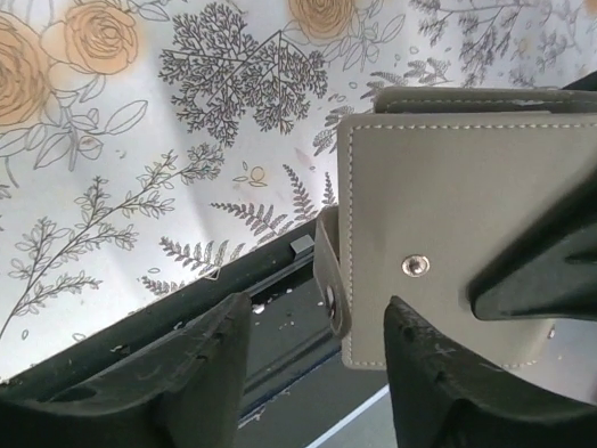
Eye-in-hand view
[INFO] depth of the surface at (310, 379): 30.6cm
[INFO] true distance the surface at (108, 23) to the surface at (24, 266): 10.1cm
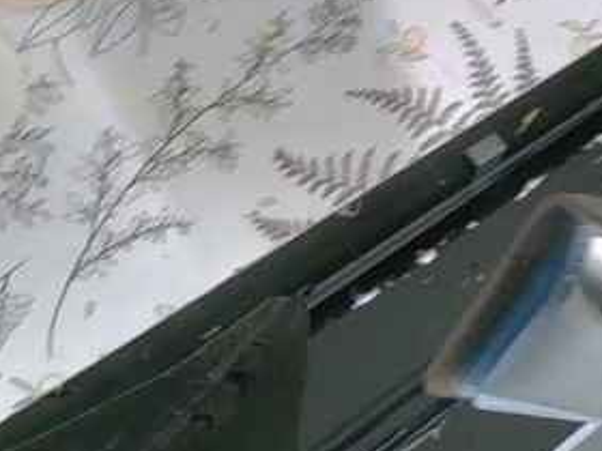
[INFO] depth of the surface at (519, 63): 31.1cm
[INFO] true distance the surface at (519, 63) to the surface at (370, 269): 8.7cm
